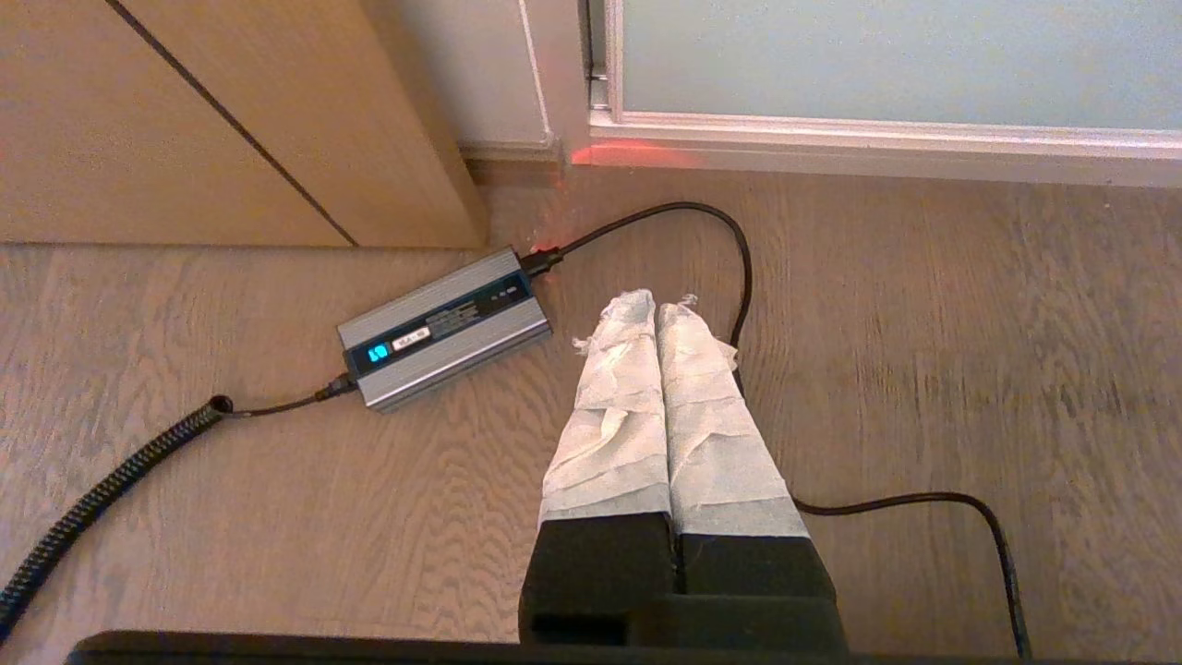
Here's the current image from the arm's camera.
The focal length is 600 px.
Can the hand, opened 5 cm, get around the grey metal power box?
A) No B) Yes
A
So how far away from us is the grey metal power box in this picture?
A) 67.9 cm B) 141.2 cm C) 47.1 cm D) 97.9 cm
A
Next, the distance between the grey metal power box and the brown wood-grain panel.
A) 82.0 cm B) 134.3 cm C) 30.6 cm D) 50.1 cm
C
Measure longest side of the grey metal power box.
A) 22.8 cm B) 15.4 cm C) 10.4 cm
A
